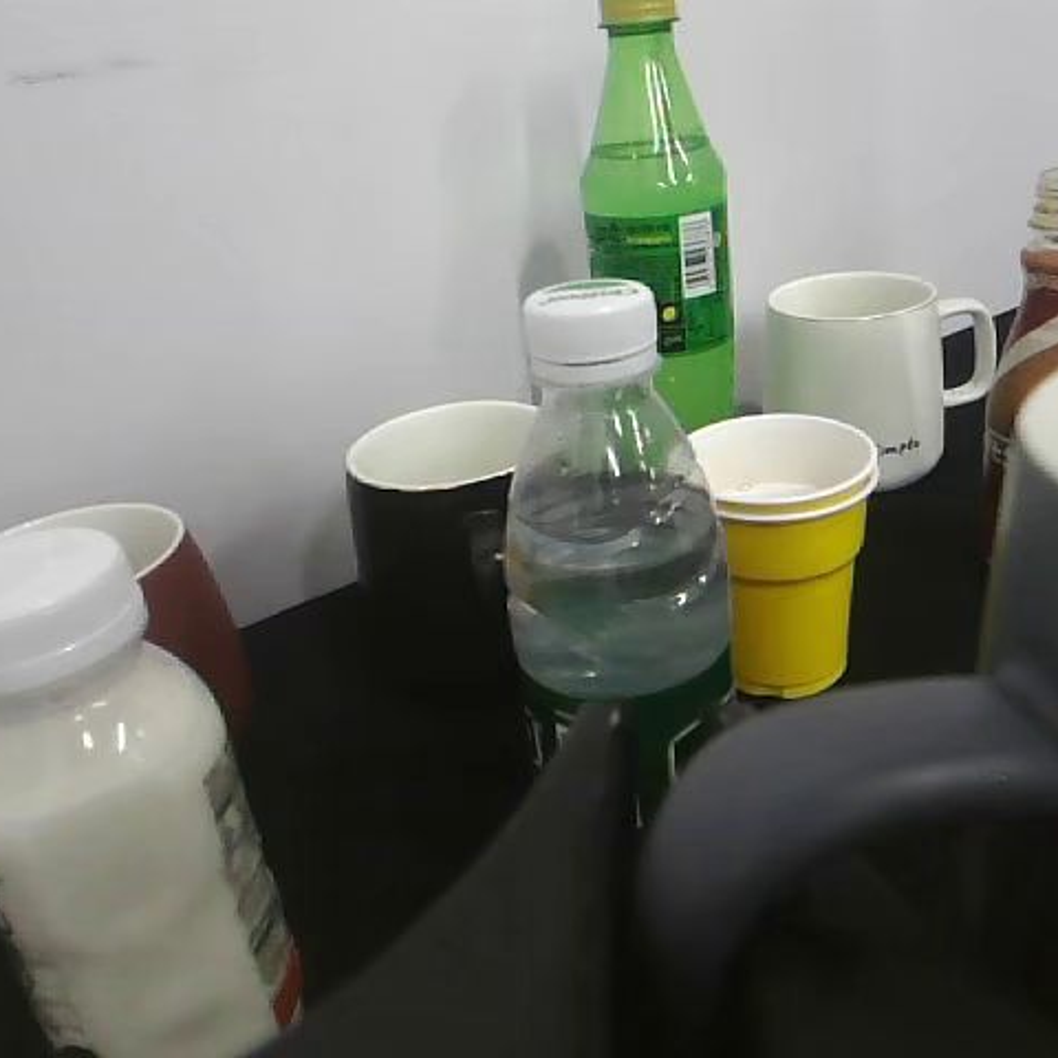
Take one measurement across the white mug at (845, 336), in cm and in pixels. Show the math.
Physical span ≈ 10.1 cm
Edges: (777, 290), (946, 406)
Apparent span = sqrt((946 - 777)^2 + (406 - 290)^2) = 205 px
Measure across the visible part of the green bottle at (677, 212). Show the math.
Physical span ≈ 5.6 cm
Edges: (588, 218), (727, 210)
Apparent span = sqrt((727 - 588)^2 + (218 - 210)^2) = 139 px
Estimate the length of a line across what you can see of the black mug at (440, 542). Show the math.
Physical span ≈ 10.9 cm
Edges: (440, 406), (440, 682)
Apparent span = 682 - 406 = 276 px
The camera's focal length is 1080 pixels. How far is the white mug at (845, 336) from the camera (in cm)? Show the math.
Depth = focal length * physical span / apparent span = 1080 * 10.1 / 205 = 53.2 cm
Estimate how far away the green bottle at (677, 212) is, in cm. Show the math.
Depth = focal length * physical span / apparent span = 1080 * 5.6 / 139 = 43.5 cm
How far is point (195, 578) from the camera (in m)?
0.354
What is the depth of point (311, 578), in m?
0.472
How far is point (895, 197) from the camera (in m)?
0.646
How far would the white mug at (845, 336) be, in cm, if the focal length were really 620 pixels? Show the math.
Depth = focal length * physical span / apparent span = 620 * 10.1 / 205 = 30.5 cm
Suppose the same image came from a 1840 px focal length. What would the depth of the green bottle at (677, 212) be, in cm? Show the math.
Depth = focal length * physical span / apparent span = 1840 * 5.6 / 139 = 74.1 cm
